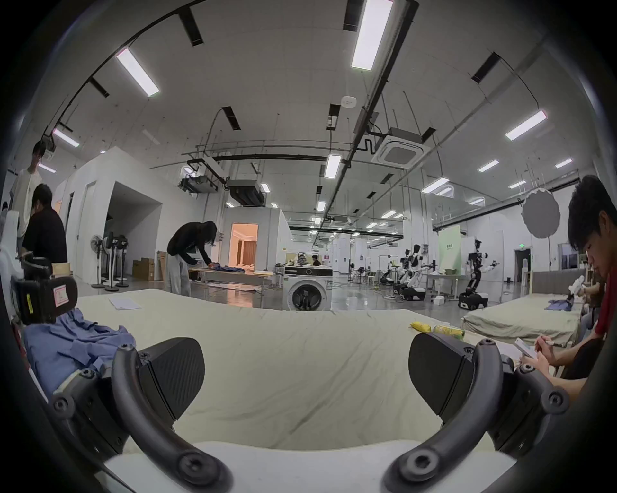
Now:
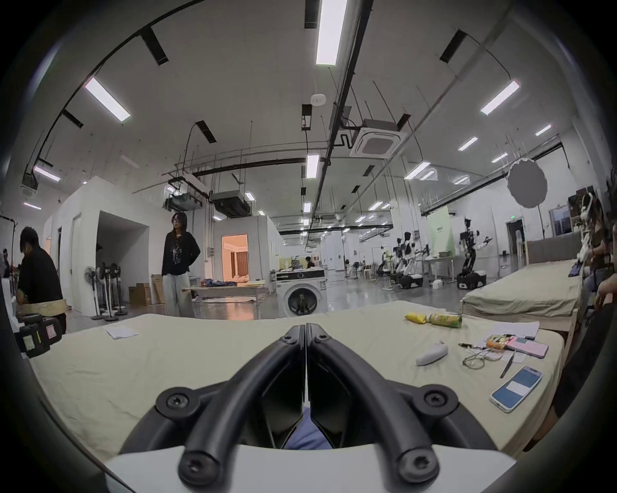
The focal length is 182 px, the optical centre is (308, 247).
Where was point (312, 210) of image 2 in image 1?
[326, 209]
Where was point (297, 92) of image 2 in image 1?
[327, 92]
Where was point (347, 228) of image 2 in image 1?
[357, 233]
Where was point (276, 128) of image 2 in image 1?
[301, 123]
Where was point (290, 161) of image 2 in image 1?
[310, 158]
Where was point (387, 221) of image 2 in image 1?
[398, 231]
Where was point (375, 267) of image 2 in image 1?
[379, 275]
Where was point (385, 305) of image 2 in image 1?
[391, 311]
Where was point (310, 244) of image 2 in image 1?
[318, 243]
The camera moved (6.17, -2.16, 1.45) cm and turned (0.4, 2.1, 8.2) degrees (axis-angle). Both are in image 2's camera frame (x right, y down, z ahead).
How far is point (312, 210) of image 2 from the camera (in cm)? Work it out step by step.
In image 1: (326, 209)
Lens distortion: small
Corrected for the turn = (326, 209) rotated by (-0.4, -2.1, -8.2) degrees = (314, 209)
Shift in x = 314 - 312 = 2 px, too small to triangulate
Depth ≈ 840.1 cm
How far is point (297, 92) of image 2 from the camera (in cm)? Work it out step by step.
In image 1: (327, 92)
Lens distortion: too large to triangulate
Depth ≈ 371.4 cm
